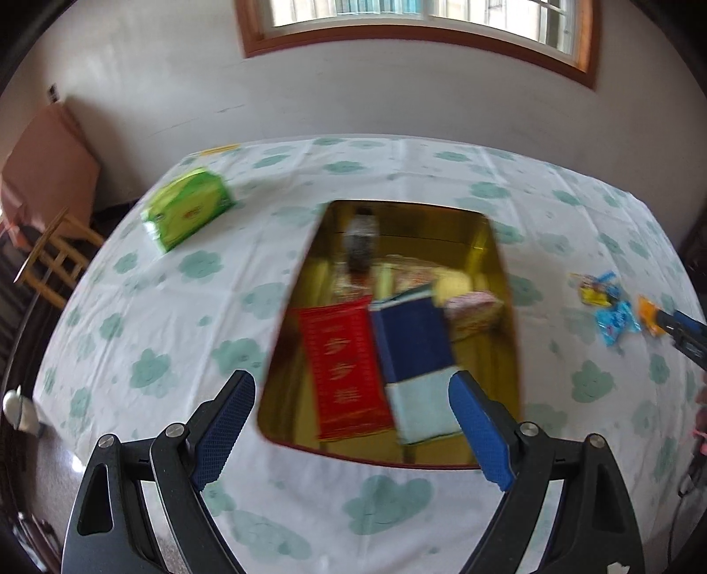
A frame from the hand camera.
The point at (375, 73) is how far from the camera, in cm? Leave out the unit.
80.8
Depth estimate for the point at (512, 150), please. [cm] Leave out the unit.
93.7
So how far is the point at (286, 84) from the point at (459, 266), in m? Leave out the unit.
1.155
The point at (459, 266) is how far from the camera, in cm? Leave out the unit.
27.6
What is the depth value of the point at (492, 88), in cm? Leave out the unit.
74.4
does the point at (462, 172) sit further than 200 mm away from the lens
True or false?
true
